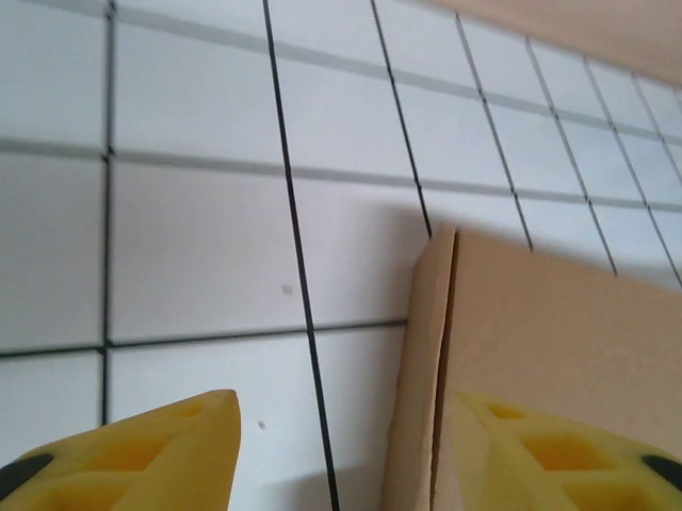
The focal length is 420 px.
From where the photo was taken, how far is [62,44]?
22.9cm

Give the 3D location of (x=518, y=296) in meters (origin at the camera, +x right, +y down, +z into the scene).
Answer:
(0.100, 0.021, 0.234)

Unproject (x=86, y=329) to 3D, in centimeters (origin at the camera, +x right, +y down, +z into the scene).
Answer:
(-11.3, 3.2, 18.7)

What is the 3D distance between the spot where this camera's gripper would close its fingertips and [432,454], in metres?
0.112

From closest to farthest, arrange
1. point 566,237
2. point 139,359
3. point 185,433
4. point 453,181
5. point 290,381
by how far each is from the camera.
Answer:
point 185,433, point 139,359, point 290,381, point 453,181, point 566,237

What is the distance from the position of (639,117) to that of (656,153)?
5.1 cm

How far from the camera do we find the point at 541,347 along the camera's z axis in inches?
9.02

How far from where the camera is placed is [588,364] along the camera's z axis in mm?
236

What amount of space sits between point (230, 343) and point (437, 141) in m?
0.225

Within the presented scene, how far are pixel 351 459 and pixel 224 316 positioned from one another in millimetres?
98

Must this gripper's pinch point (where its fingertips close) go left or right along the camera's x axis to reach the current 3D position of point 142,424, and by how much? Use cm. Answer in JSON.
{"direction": "left", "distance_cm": 3.6}

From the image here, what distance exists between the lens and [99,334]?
188mm

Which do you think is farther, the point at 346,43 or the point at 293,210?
the point at 346,43

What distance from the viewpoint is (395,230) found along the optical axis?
0.928 ft

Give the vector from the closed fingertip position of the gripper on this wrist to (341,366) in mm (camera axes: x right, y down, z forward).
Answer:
(0, 26, 138)

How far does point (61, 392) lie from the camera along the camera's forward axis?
17.5 cm

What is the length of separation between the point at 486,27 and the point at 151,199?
387mm

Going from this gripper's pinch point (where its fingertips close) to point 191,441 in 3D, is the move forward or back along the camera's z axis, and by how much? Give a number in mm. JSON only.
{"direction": "back", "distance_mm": 25}

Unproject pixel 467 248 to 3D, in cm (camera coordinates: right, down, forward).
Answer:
(7.1, -0.5, 23.3)

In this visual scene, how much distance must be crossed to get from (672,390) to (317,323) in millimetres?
216

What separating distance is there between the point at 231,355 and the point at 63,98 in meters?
0.161

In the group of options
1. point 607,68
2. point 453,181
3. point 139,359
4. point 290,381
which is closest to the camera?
point 139,359

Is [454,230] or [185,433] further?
[454,230]

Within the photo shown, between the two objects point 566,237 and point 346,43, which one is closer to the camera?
point 346,43

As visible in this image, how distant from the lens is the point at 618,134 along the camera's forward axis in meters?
0.470

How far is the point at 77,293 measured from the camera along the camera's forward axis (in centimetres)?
19.0

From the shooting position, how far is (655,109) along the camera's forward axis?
54.0 centimetres
